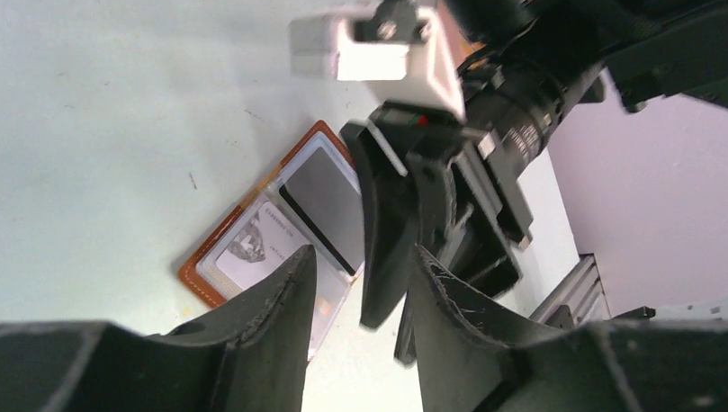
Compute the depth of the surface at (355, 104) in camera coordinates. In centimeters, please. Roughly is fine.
The camera is 35 centimeters from the surface at (355, 104).
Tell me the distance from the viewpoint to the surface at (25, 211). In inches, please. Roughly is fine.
It's about 7 inches away.
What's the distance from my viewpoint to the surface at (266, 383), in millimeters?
71 millimeters, roughly.
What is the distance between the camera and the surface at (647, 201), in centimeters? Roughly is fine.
Approximately 66 centimeters.
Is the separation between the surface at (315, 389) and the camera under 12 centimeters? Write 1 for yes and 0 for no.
0
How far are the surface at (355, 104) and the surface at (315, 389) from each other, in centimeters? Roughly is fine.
Roughly 23 centimeters in a straight line.
